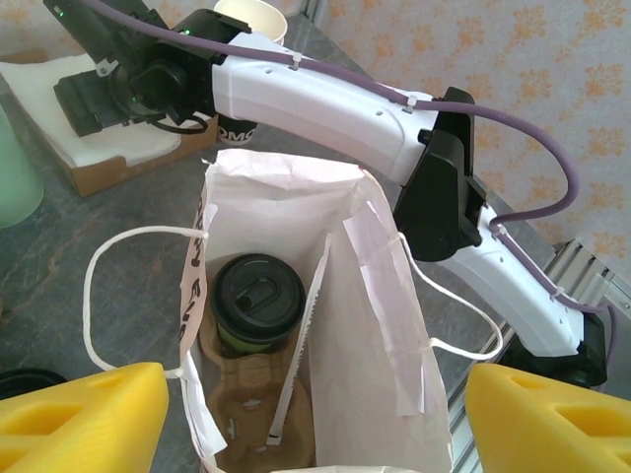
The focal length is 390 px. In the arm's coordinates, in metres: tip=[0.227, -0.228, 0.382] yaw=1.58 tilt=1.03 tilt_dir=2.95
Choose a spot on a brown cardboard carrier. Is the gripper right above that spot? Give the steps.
Brown cardboard carrier: at (246, 419)
Spot straight below the gripper: (208, 449)
Error right in the picture ≈ 0.036 m
Error up in the picture ≈ 0.030 m
Picture right, in the arm's axes = (cos(yaw), sin(yaw)) = (cos(1.58), sin(1.58)) = (-0.009, 1.000)
Picture up, in the arm's axes = (-sin(yaw), cos(yaw)) = (-1.000, -0.009)
Move = error right × picture right + error up × picture up = 0.036 × (-0.009, 1.000) + 0.030 × (-1.000, -0.009) = (-0.030, 0.036) m
Target = tip + move = (0.227, -0.228) + (-0.030, 0.036) = (0.197, -0.192) m
Length of the move = √((-0.030)² + 0.036²) = 0.047 m
Lined up (within 0.02 m)? 0.047 ≥ 0.02, so no
